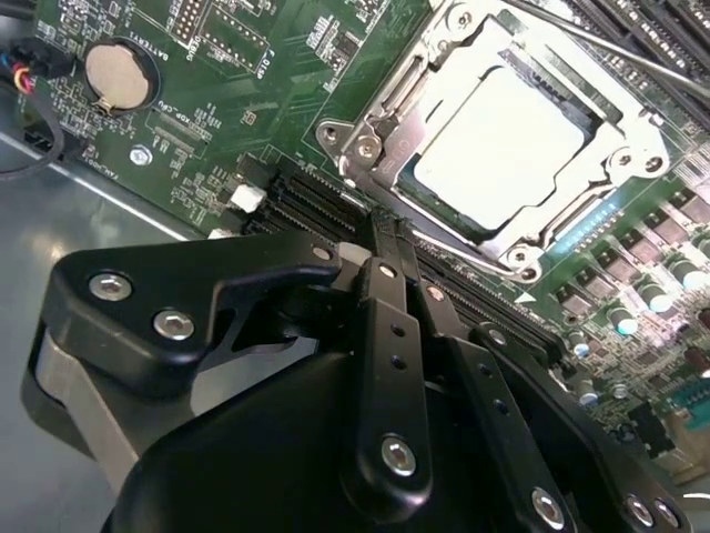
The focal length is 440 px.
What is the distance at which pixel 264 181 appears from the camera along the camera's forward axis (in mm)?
142

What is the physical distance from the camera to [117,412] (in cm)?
6.4

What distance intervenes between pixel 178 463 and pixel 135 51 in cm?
13.1

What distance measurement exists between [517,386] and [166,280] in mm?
81

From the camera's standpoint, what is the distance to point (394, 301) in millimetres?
108

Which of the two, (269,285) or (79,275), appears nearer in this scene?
(79,275)

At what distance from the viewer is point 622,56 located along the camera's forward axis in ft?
0.422

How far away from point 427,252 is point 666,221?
0.272ft

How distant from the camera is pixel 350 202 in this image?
0.530ft

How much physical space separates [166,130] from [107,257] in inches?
3.64

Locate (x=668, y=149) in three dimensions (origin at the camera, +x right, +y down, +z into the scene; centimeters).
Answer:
(10.4, -3.8, 14.3)

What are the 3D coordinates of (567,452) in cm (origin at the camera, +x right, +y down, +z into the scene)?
(4.5, 3.9, 9.1)

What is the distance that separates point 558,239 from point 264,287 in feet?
0.390

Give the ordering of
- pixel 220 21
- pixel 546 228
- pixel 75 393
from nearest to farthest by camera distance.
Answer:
1. pixel 75 393
2. pixel 220 21
3. pixel 546 228

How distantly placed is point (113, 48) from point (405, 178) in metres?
0.100

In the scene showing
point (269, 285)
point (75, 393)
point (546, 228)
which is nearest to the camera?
point (75, 393)

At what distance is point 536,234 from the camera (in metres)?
0.161

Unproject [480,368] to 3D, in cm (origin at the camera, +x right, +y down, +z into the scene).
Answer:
(2.7, 2.2, 9.4)

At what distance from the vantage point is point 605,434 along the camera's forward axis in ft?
0.308

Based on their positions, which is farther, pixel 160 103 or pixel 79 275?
pixel 160 103

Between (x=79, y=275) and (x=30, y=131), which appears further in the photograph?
(x=30, y=131)

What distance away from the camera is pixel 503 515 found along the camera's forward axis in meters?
0.063

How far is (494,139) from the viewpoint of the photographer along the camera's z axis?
0.452ft
